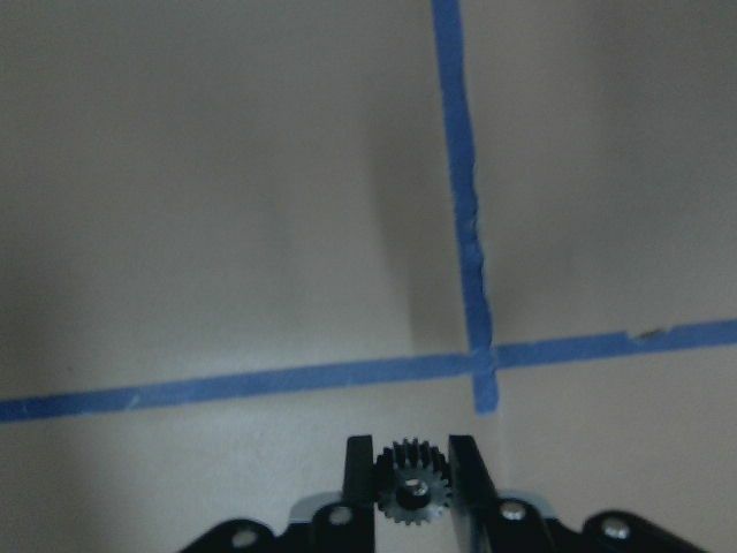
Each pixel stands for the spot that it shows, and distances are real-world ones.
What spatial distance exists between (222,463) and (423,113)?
0.153 meters

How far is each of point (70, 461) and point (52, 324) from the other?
2.22 inches

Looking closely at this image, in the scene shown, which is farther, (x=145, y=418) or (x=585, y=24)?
(x=145, y=418)

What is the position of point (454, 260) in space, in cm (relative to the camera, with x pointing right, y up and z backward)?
(2.9, 0.4, -19.3)

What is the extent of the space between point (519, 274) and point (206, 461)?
0.461ft

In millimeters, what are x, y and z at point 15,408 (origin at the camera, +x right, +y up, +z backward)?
(-142, -54, -209)

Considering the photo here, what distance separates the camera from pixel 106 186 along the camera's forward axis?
0.634ft

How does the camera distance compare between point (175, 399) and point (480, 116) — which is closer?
point (480, 116)

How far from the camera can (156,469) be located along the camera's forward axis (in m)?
0.211

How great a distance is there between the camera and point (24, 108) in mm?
190

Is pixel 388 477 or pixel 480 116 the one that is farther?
pixel 480 116

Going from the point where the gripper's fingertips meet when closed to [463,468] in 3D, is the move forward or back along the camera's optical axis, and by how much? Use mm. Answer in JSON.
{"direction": "back", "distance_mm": 23}

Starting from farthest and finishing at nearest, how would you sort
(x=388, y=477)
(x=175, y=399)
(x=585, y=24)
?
1. (x=175, y=399)
2. (x=585, y=24)
3. (x=388, y=477)

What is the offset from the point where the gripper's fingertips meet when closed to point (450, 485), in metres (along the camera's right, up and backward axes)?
(0.010, 0.002, 0.015)

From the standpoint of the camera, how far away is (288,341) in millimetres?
200

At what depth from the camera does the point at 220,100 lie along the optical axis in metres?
0.187

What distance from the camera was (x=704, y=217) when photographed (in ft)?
0.616

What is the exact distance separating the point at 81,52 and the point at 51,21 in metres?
0.015

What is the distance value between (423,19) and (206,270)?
117 mm

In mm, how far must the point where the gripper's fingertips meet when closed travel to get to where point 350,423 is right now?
49

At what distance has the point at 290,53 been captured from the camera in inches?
7.22

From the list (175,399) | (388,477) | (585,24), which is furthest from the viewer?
(175,399)

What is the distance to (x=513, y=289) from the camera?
7.64 inches

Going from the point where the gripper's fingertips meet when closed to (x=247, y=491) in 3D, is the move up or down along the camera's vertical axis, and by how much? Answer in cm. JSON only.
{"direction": "down", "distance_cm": 2.7}

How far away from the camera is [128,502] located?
214mm

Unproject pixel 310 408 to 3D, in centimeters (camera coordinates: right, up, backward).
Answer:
(-2.5, -5.2, -20.4)

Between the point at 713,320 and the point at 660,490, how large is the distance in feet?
0.226
